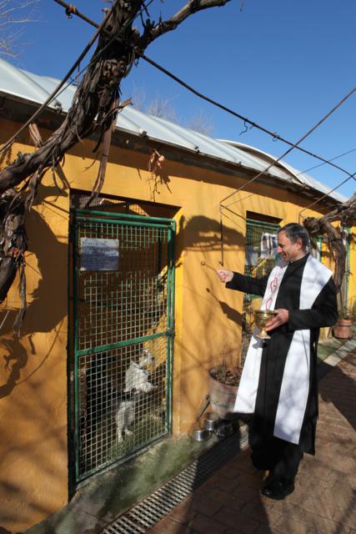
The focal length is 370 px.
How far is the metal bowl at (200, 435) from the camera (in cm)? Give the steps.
Endpoints: (191, 435), (210, 435)
Real size ≈ 21.1 cm
Size in the image = 210 − 191 = 19 px
Depth = focal length × real size / size in the image = 370 × 21.1 / 19 = 410.9 cm
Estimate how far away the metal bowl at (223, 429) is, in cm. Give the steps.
Endpoints: (215, 429), (233, 429)
Real size ≈ 20.5 cm
Size in the image = 233 − 215 = 18 px
Depth = focal length × real size / size in the image = 370 × 20.5 / 18 = 421.4 cm
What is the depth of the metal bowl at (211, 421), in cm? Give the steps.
Endpoints: (210, 412), (210, 431)
Real size ≈ 23.0 cm
Size in the image = 431 − 412 = 19 px
Depth = focal length × real size / size in the image = 370 × 23.0 / 19 = 447.9 cm
